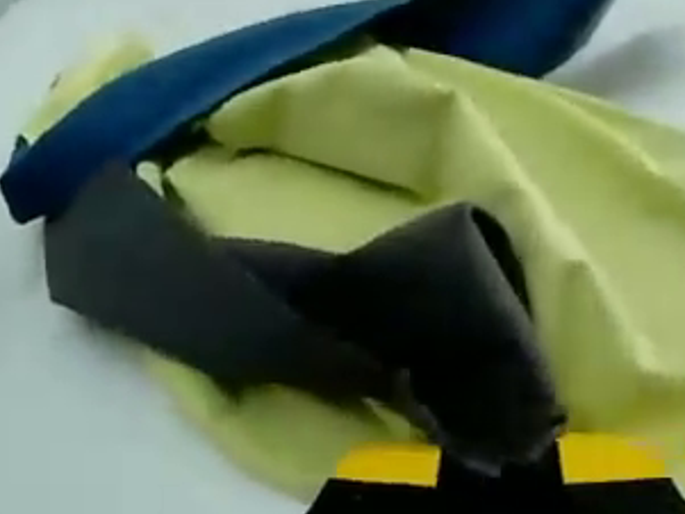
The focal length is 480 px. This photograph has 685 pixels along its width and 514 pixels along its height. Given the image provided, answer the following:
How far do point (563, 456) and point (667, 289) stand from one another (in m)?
0.07

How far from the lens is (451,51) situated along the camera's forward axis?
0.19 m

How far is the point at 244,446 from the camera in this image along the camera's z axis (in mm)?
134

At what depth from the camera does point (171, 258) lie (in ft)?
0.45

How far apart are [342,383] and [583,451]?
61 mm

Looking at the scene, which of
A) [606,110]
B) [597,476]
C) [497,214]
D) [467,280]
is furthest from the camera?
[606,110]

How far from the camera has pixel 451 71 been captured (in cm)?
16.9

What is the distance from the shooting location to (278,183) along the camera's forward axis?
187 millimetres

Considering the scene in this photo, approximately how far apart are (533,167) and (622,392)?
0.267 feet

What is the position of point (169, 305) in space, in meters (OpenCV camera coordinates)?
(-0.053, 0.015, 0.139)

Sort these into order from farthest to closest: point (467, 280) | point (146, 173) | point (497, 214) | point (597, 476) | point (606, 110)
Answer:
point (146, 173)
point (606, 110)
point (497, 214)
point (467, 280)
point (597, 476)

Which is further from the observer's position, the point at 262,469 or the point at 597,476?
the point at 262,469

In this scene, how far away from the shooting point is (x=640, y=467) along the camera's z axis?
0.248 ft

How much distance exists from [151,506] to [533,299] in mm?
138

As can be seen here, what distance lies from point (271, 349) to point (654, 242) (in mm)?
122

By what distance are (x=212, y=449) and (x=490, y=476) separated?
0.298ft

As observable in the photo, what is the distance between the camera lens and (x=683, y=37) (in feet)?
0.65

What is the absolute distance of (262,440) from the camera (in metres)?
0.13

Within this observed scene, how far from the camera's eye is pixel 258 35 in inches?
7.78

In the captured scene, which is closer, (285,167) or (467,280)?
(467,280)

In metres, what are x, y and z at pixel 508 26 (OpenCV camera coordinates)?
(0.064, -0.096, 0.174)

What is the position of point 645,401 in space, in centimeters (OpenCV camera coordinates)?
(7.4, 3.9, 10.2)

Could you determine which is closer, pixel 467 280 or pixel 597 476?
pixel 597 476
